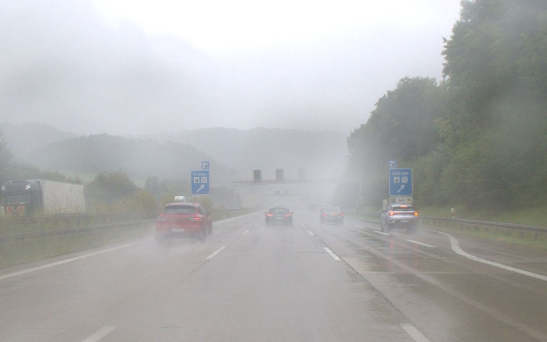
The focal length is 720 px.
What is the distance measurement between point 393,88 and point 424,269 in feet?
60.9

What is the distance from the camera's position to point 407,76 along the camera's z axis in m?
76.3

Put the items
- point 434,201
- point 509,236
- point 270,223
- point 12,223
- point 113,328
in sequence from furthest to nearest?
point 434,201 → point 270,223 → point 509,236 → point 12,223 → point 113,328

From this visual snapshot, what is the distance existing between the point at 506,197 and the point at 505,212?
128cm

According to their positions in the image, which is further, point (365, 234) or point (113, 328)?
point (365, 234)

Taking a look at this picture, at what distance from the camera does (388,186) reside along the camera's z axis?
76703 millimetres

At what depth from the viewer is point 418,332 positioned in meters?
8.58

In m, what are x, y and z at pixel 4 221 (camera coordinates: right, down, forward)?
(-7.19, 1.29, 19.64)

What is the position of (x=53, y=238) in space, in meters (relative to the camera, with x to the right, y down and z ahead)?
(-6.66, 1.94, 22.08)

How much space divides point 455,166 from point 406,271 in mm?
24118

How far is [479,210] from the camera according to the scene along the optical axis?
53289 millimetres

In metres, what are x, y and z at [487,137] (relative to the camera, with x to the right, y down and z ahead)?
(14.11, -2.08, 47.37)

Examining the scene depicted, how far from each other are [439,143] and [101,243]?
55.1 m

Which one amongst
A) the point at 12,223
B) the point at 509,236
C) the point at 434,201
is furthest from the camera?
the point at 434,201

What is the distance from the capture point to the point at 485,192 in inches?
1847

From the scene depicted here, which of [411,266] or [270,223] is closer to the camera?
[270,223]

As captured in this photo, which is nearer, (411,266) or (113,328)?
(113,328)

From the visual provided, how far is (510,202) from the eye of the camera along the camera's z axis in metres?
47.3

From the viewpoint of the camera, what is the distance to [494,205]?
5107 centimetres

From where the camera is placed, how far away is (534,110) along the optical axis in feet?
179

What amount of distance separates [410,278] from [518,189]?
3345 centimetres

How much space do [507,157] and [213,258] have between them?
39.1 metres

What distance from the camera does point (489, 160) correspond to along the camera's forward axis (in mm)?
46539
